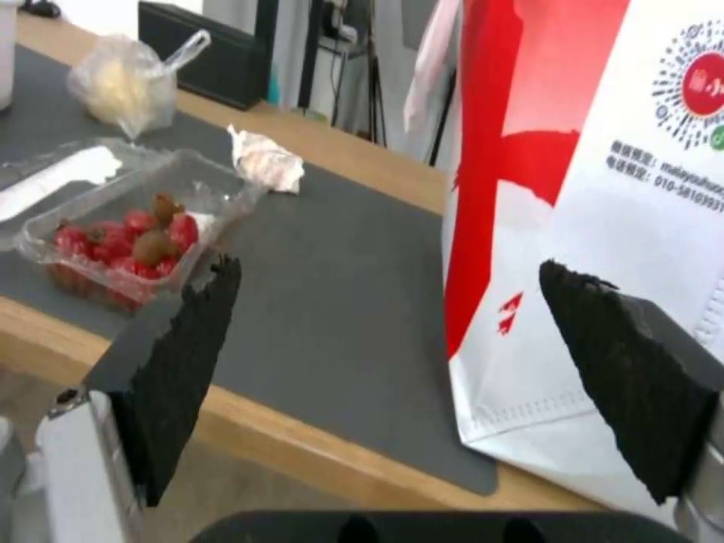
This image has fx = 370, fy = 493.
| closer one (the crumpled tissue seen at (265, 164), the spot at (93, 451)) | the spot at (93, 451) |
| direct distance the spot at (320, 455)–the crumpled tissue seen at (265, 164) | 305 millimetres |
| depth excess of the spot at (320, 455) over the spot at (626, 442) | 141 millimetres |
